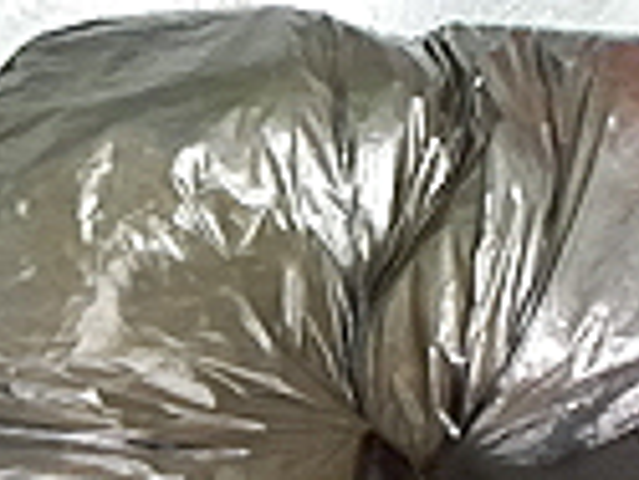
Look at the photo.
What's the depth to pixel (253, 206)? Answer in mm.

About 120 mm

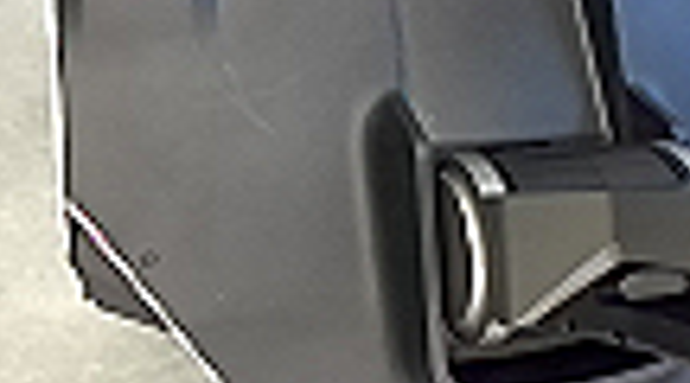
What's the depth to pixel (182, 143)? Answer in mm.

About 398 mm

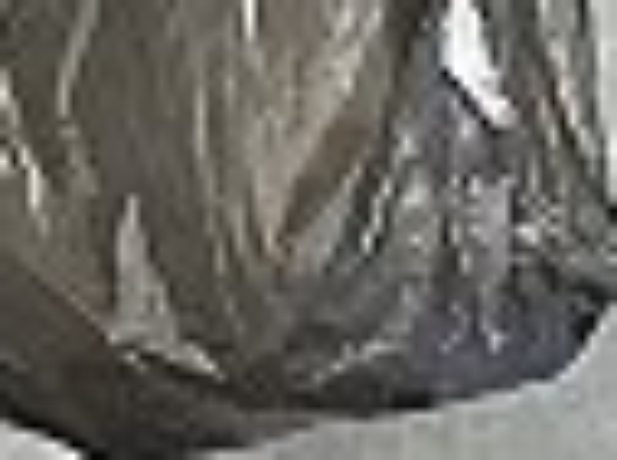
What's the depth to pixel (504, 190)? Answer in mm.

About 341 mm

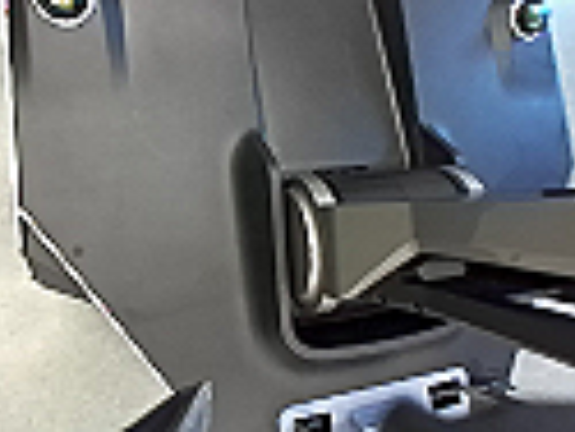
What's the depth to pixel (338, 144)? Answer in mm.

About 487 mm

